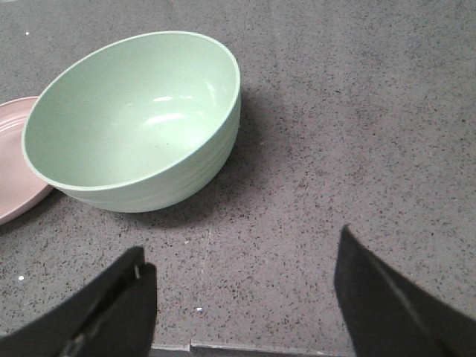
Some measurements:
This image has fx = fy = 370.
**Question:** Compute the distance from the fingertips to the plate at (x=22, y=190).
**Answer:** 14.8 inches

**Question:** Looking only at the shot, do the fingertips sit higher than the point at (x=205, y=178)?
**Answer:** no

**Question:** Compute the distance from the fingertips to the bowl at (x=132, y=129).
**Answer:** 12.7 inches

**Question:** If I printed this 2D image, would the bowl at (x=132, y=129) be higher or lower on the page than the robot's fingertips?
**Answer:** higher

